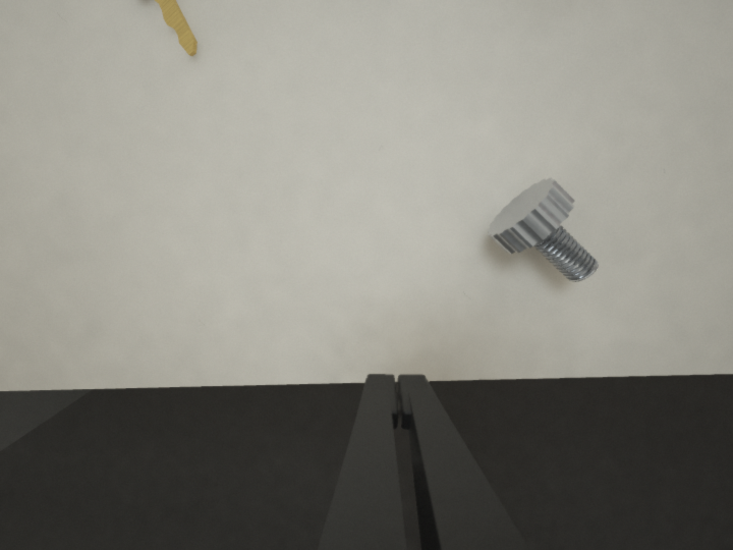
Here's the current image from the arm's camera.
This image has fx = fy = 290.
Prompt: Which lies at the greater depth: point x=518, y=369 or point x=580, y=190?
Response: point x=518, y=369

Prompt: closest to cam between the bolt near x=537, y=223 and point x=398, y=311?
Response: bolt near x=537, y=223

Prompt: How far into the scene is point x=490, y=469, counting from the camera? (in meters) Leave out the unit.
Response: 0.283

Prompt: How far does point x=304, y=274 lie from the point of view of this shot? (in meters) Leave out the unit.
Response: 0.158

